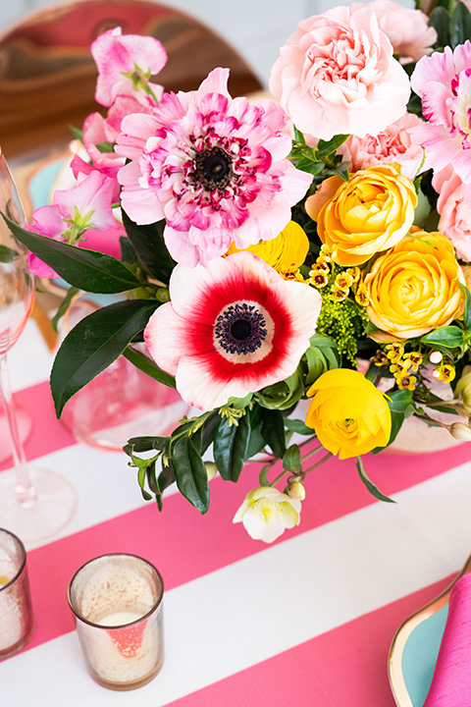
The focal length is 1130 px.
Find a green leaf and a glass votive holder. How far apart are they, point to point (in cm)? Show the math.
Green leaf: pixel (95, 346), depth ≈ 56.9 cm
Glass votive holder: pixel (119, 620), depth ≈ 61.3 cm
Offset across the image ≈ 14.9 cm
Depth offset = 61.3 − 56.9 = 4.4 cm
Total distance = √(offset across the image² + depth offset²) = √(14.9² + 4.4²) = 15.5 cm
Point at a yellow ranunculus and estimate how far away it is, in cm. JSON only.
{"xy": [414, 288], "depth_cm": 55.4}
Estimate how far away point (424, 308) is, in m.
0.556
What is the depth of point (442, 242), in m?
0.572
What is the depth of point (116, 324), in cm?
57.7
